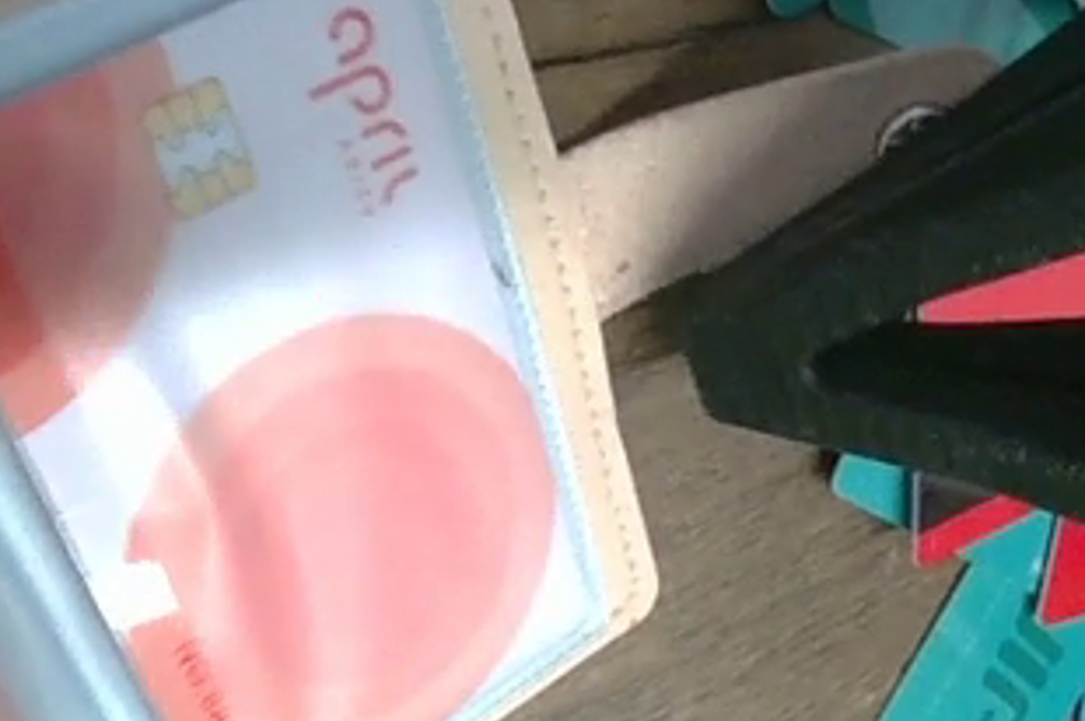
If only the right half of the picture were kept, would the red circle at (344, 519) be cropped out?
Yes.
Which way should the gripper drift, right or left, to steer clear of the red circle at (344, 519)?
Right.
